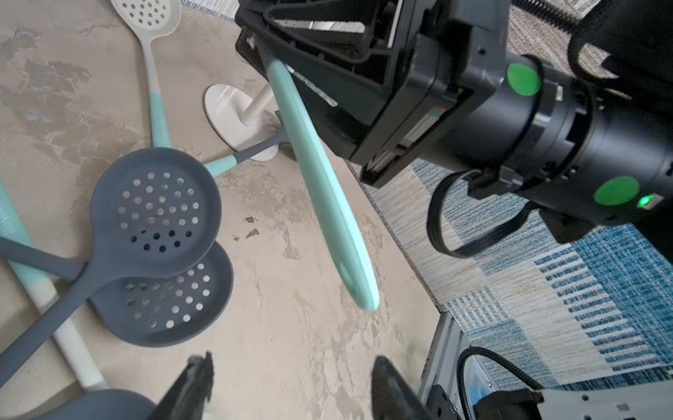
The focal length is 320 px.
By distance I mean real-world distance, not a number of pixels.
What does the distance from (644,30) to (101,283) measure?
0.327 meters

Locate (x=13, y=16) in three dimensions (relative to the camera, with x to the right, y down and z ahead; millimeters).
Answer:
(-321, -181, 263)

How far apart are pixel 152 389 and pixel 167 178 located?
15.9 cm

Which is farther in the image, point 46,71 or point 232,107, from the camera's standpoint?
point 232,107

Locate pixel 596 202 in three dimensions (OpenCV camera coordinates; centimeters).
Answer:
(11.5, -0.4, 16.2)

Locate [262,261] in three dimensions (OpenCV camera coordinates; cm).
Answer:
(-9.2, 5.8, 37.7)

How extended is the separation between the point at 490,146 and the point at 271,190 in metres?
0.345

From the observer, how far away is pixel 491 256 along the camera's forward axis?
668mm

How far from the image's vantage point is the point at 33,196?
21.6cm

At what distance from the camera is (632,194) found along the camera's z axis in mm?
159

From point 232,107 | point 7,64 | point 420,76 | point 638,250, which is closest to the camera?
point 420,76

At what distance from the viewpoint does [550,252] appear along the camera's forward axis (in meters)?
0.623

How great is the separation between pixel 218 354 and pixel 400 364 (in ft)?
0.967

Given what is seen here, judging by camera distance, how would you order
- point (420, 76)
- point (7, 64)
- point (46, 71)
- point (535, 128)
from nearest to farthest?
point (420, 76) < point (535, 128) < point (7, 64) < point (46, 71)

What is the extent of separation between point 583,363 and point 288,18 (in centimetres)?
74.6

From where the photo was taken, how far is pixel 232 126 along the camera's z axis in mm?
447

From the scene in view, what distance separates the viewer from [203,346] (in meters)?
0.278

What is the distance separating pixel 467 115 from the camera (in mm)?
127

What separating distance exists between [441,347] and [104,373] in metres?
0.546

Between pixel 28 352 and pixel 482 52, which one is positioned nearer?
pixel 482 52

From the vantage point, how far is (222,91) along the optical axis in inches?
18.48

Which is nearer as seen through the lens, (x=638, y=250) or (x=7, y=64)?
(x=7, y=64)

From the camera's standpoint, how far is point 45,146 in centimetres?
23.7
